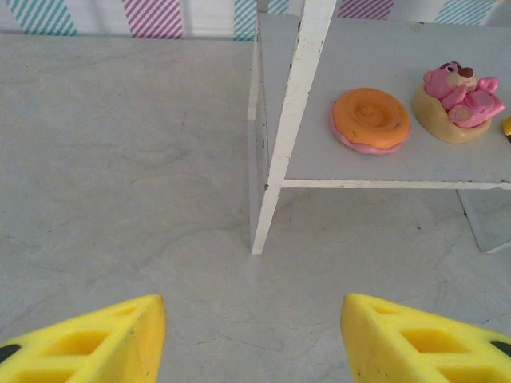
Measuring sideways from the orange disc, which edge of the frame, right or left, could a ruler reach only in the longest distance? left
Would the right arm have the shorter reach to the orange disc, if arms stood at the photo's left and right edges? yes
